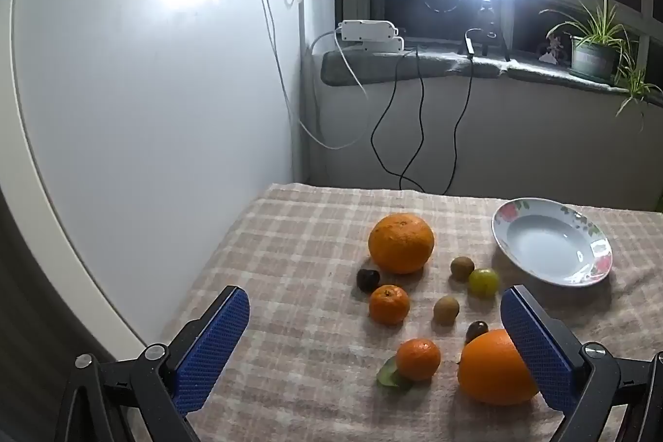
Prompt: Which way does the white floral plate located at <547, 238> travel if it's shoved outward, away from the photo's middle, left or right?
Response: Right.

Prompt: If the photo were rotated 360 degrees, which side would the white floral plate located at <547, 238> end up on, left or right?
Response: Right.

